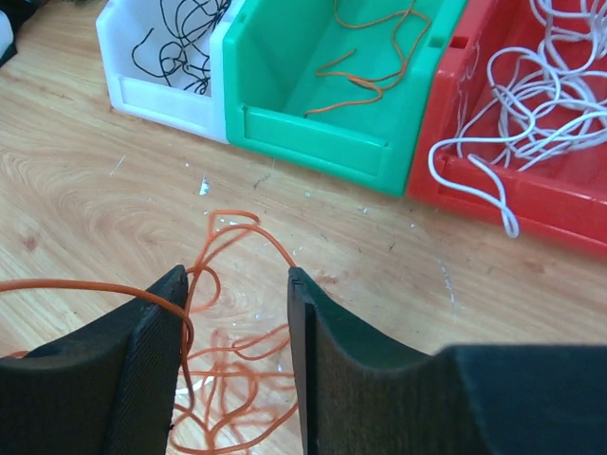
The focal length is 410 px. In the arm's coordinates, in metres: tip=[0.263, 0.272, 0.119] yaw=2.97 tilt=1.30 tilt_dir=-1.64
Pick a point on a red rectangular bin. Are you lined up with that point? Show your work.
Red rectangular bin: at (584, 198)
Spot straight below the gripper: (311, 326)
Error right in the image ≈ 0.134 m
Error up in the image ≈ 0.037 m
Image right, in the arm's axes = (cos(yaw), sin(yaw)) = (cos(2.97), sin(2.97)) = (-0.985, 0.171)
Image up, in the arm's axes = (-sin(yaw), cos(yaw)) = (-0.171, -0.985)
Move = error right × image right + error up × image up = 0.134 × (-0.985, 0.171) + 0.037 × (-0.171, -0.985) = (-0.138, -0.014) m
Goal = tip + move = (0.263, 0.272) + (-0.138, -0.014) = (0.125, 0.258) m
Length of the move = √((-0.138)² + (-0.014)²) = 0.139 m
Lined up (within 0.02 m)? 0.139 ≥ 0.02, so no
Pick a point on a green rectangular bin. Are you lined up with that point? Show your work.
Green rectangular bin: at (352, 141)
Spot straight below the gripper: (311, 326)
Error right in the image ≈ 0.040 m
Error up in the image ≈ 0.089 m
Image right, in the arm's axes = (cos(yaw), sin(yaw)) = (cos(2.97), sin(2.97)) = (-0.985, 0.171)
Image up, in the arm's axes = (-sin(yaw), cos(yaw)) = (-0.171, -0.985)
Move = error right × image right + error up × image up = 0.040 × (-0.985, 0.171) + 0.089 × (-0.171, -0.985) = (-0.055, -0.081) m
Goal = tip + move = (0.263, 0.272) + (-0.055, -0.081) = (0.208, 0.191) m
Length of the move = √((-0.055)² + (-0.081)²) = 0.098 m
Lined up (within 0.02 m)? 0.098 ≥ 0.02, so no
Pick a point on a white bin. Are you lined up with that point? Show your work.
White bin: at (174, 106)
Spot straight below the gripper: (311, 326)
Error right in the image ≈ -0.080 m
Error up in the image ≈ 0.153 m
Image right, in the arm's axes = (cos(yaw), sin(yaw)) = (cos(2.97), sin(2.97)) = (-0.985, 0.171)
Image up, in the arm's axes = (-sin(yaw), cos(yaw)) = (-0.171, -0.985)
Move = error right × image right + error up × image up = -0.080 × (-0.985, 0.171) + 0.153 × (-0.171, -0.985) = (0.053, -0.164) m
Goal = tip + move = (0.263, 0.272) + (0.053, -0.164) = (0.316, 0.108) m
Length of the move = √(0.053² + (-0.164)²) = 0.172 m
Lined up (within 0.02 m)? 0.172 ≥ 0.02, so no
